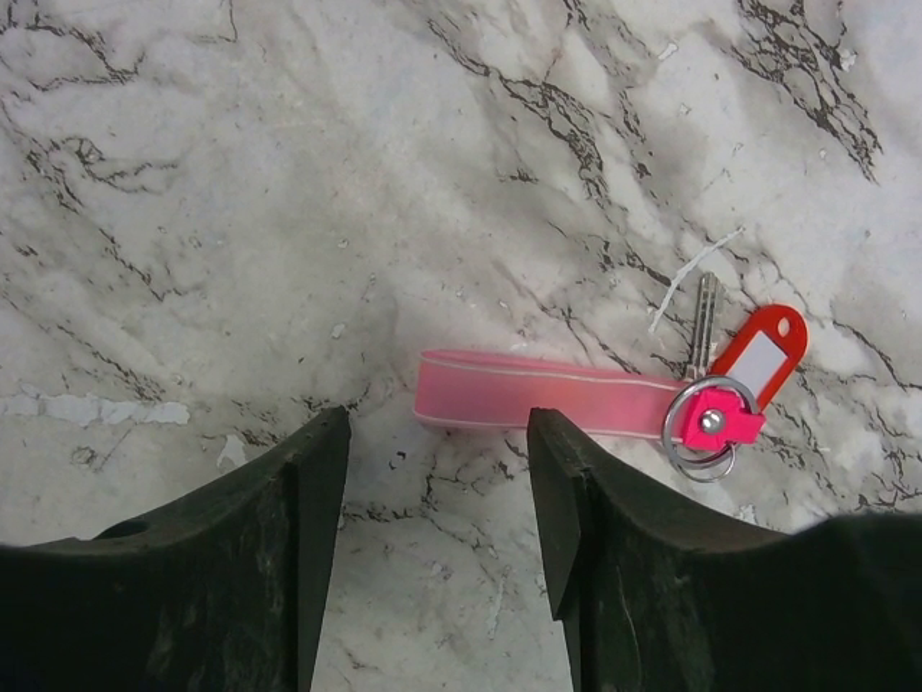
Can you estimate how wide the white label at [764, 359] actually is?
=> approximately 1.6 cm
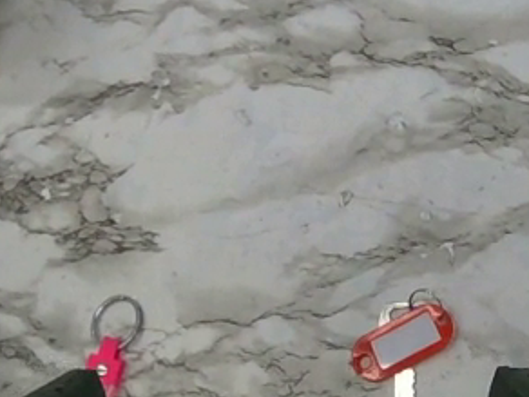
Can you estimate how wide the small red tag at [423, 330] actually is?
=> approximately 2.3 cm
